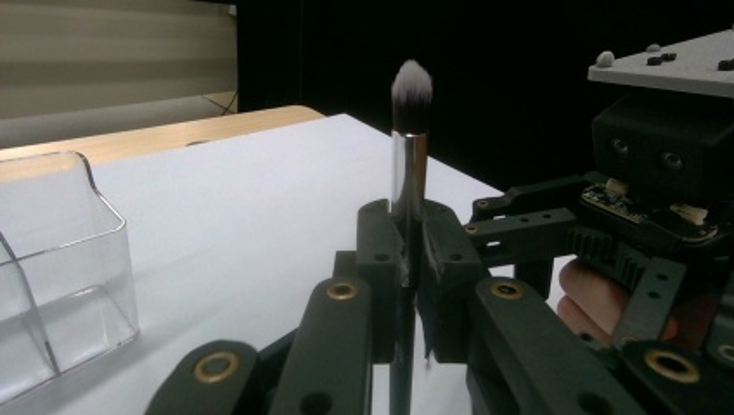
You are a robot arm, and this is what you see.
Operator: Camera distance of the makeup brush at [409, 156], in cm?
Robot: 8.6 centimetres
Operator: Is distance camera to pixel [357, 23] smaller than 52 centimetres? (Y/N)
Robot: N
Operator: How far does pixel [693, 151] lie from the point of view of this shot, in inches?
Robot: 5.2 inches
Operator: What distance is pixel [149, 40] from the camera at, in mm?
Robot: 1387 millimetres
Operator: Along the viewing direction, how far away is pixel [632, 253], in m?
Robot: 0.150 metres
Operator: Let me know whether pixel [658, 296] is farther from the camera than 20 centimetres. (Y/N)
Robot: N
